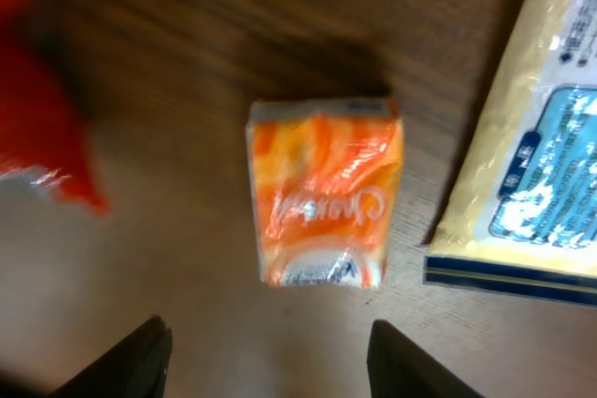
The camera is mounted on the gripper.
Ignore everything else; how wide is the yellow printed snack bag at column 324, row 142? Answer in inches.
1.9 inches

